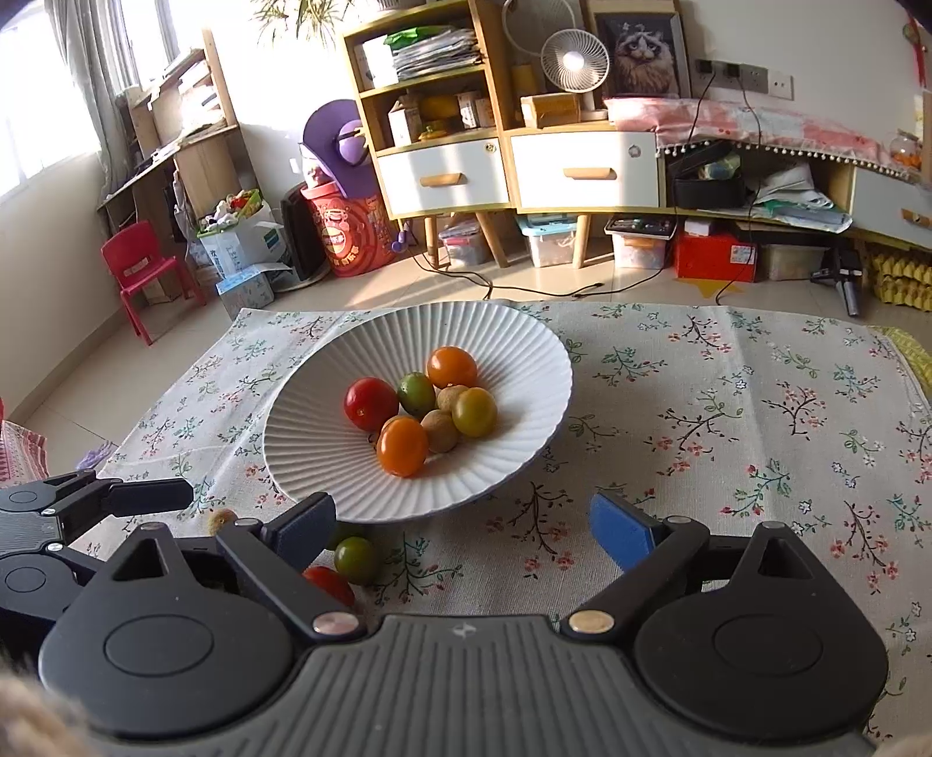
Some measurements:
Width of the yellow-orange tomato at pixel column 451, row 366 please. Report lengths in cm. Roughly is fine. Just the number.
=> 4
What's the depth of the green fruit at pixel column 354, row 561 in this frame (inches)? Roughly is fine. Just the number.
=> 8
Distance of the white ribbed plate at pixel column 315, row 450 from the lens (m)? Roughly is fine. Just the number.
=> 0.27
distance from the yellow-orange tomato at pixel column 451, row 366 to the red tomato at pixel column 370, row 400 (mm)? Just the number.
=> 59
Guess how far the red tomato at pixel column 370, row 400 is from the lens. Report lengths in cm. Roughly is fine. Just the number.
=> 28
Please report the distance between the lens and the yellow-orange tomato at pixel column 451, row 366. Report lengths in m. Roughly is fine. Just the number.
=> 0.29
